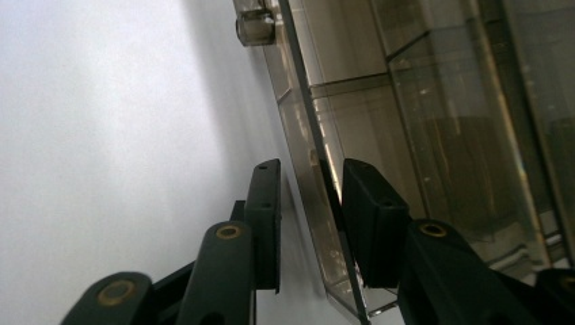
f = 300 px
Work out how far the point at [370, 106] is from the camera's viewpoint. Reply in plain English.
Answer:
About 12.3 cm from the camera.
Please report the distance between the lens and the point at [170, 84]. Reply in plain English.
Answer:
Roughly 10.6 cm.
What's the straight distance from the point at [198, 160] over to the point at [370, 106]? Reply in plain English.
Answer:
My estimate is 7.3 cm.
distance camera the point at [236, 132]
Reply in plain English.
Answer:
Its depth is about 11.2 cm.
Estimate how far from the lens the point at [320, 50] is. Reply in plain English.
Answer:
Around 11.9 cm.
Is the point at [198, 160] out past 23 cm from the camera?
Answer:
no
